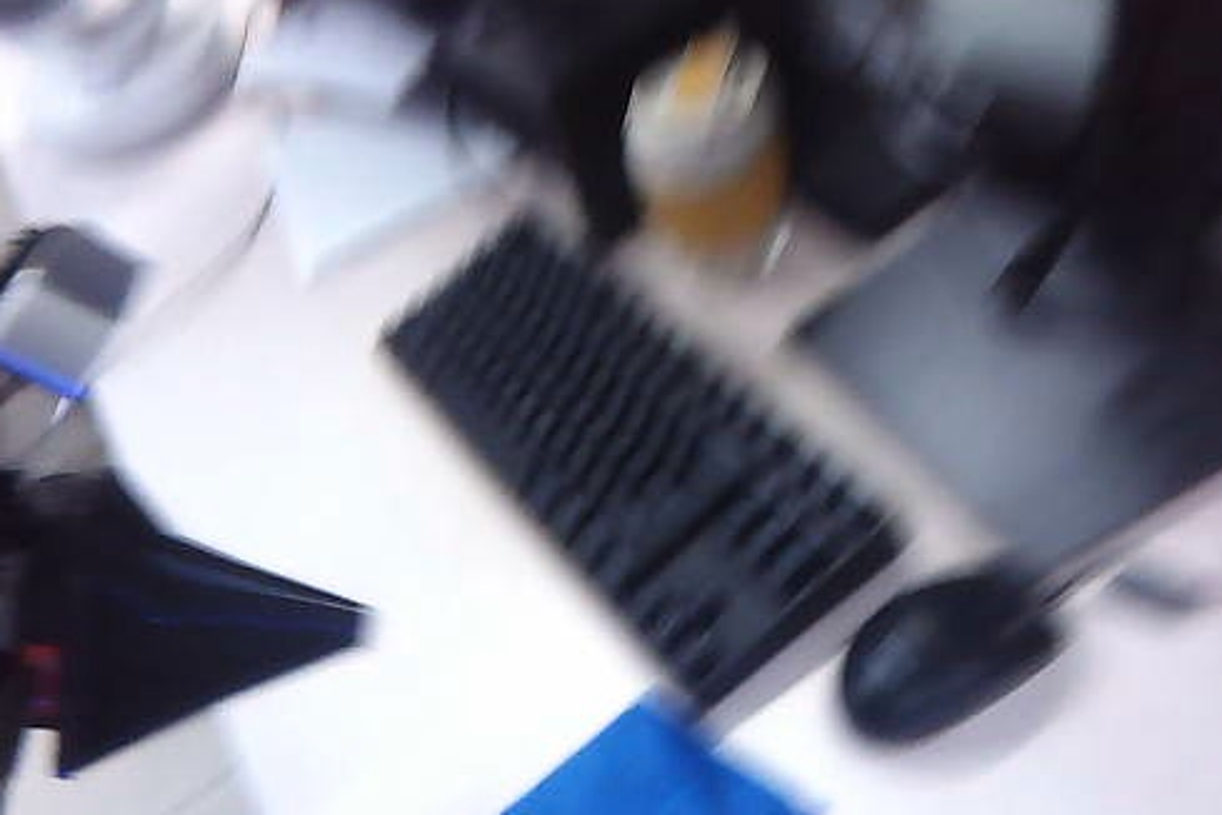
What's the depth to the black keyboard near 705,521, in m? approximately 0.575 metres
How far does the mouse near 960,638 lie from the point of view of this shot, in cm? approximately 50.1 centimetres
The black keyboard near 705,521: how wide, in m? approximately 0.127 metres
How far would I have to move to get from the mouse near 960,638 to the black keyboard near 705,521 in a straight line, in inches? approximately 5.5 inches
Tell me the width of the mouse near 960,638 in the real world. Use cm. approximately 6.2 centimetres
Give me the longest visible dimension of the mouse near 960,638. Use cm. approximately 10.2 centimetres
